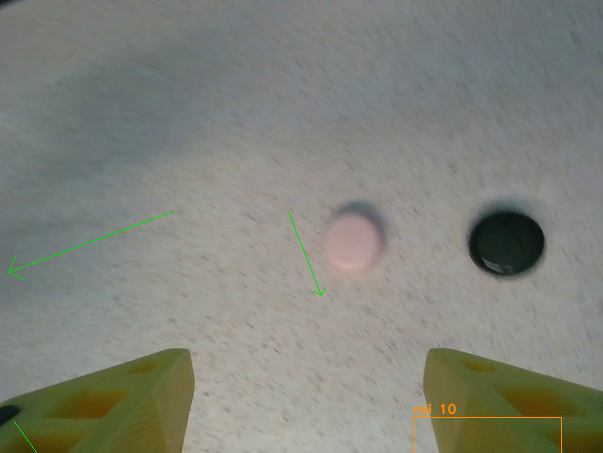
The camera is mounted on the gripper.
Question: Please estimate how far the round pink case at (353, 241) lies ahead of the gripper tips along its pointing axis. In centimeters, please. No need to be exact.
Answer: 19 cm

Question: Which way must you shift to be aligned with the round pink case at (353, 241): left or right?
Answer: Right

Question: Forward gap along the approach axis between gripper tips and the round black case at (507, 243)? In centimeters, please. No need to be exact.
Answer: 16 cm

